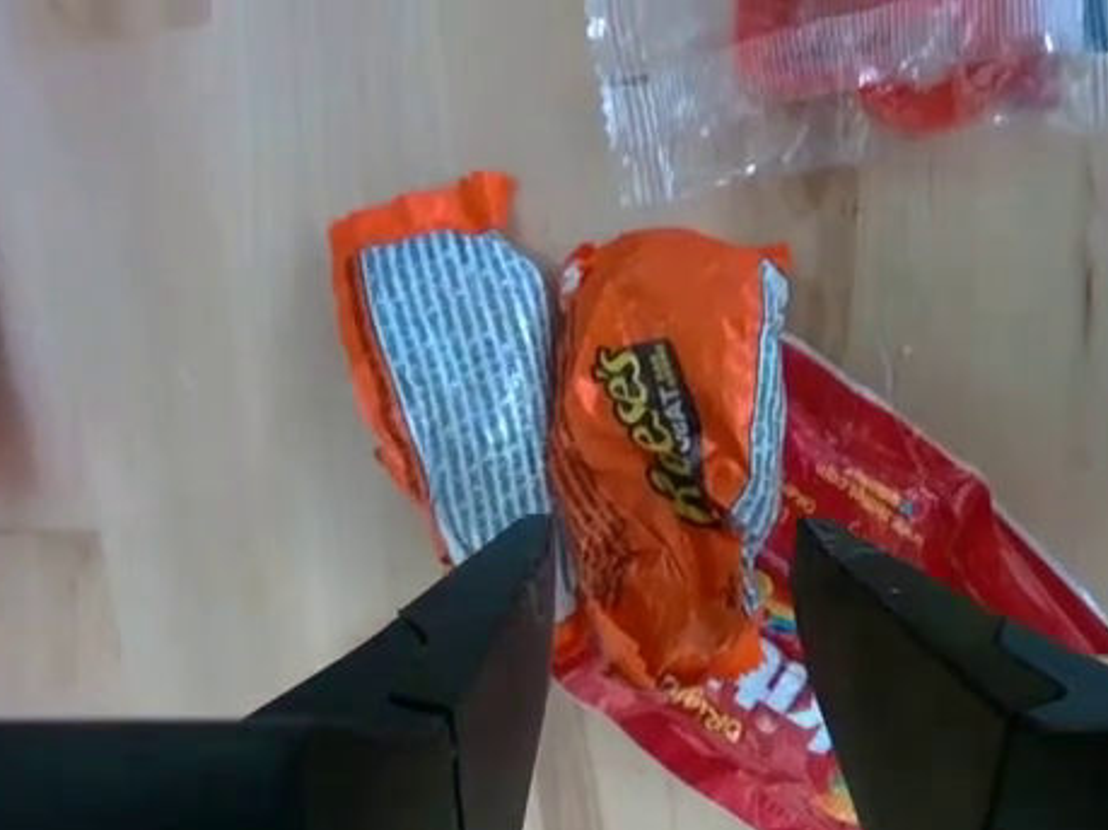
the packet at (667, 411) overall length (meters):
0.068
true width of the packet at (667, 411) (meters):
0.035
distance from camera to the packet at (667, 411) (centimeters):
11.6
